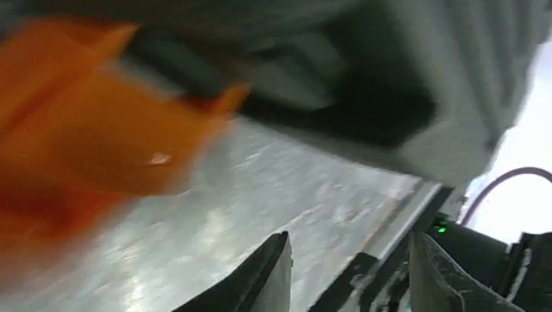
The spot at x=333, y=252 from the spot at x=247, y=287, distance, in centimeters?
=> 16.7 cm
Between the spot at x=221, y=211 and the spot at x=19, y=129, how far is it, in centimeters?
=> 9.9 cm
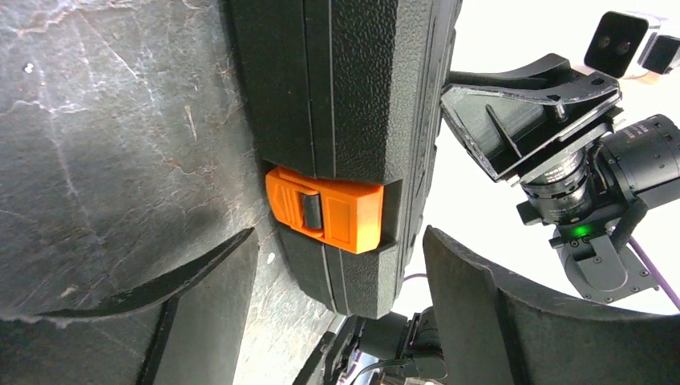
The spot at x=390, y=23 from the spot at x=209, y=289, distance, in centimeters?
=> 9.0 cm
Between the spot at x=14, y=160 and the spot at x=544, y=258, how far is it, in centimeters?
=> 74.4 cm
